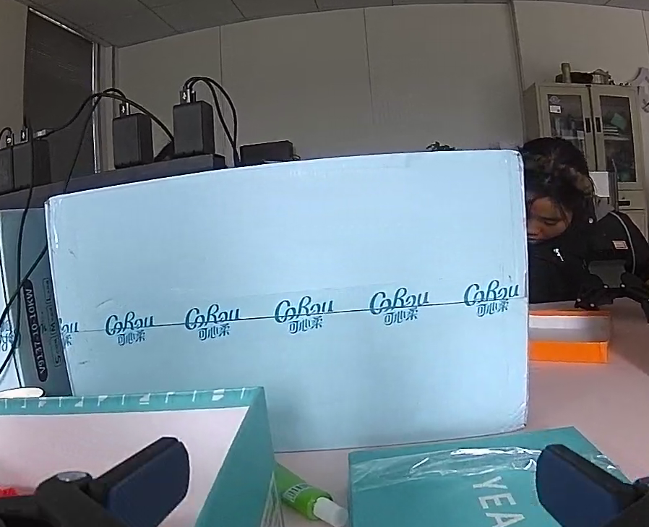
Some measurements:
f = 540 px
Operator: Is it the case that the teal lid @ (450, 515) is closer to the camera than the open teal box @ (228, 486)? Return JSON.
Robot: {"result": false}
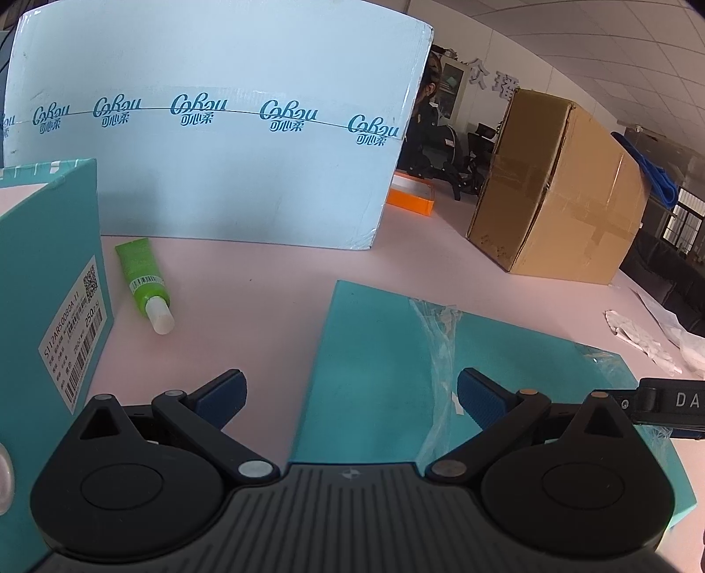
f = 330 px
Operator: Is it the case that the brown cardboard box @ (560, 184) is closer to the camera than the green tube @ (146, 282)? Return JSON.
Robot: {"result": false}
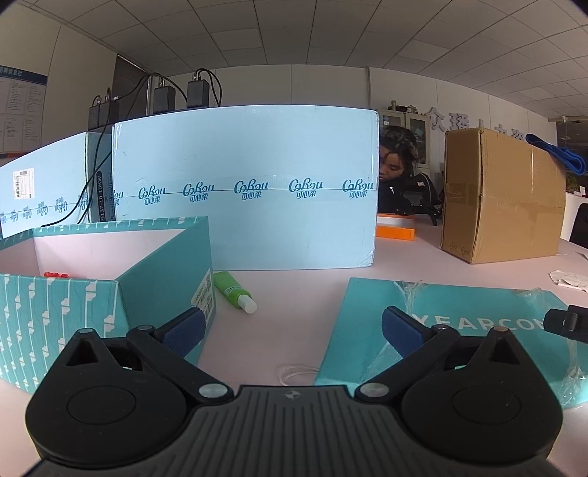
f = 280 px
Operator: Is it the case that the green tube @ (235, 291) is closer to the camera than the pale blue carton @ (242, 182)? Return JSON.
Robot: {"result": true}
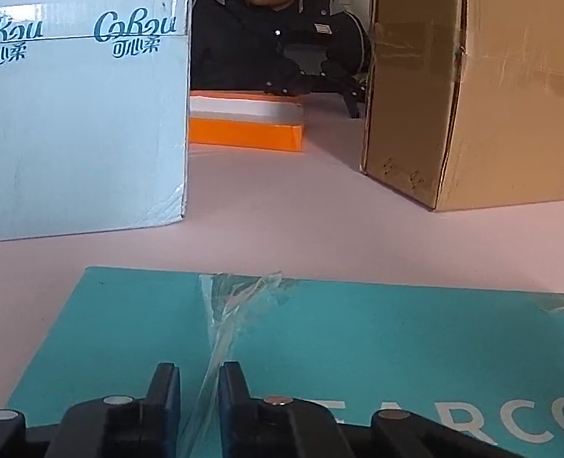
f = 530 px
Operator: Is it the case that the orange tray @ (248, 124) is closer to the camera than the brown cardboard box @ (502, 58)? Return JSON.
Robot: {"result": false}
